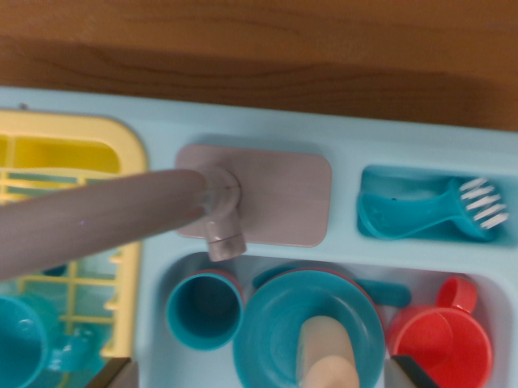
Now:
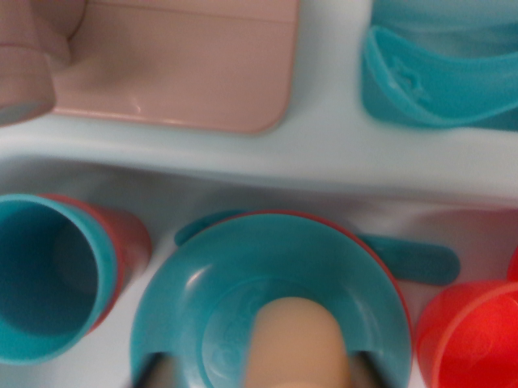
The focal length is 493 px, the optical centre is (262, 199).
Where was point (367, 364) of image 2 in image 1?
on the gripper
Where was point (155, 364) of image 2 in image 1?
on the gripper
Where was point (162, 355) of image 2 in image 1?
on the gripper
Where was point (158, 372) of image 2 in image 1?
on the gripper
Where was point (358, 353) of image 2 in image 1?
on the gripper
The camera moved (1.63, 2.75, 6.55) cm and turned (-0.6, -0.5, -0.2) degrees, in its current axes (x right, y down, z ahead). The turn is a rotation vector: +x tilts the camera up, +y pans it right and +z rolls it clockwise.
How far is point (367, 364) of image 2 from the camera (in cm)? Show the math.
Same point in image 1: it moves with the camera, so can't triangulate
Depth by eye ≈ 13.5 cm
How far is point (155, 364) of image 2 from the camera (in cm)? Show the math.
Same point in image 1: it moves with the camera, so can't triangulate
Depth by eye ≈ 13.7 cm
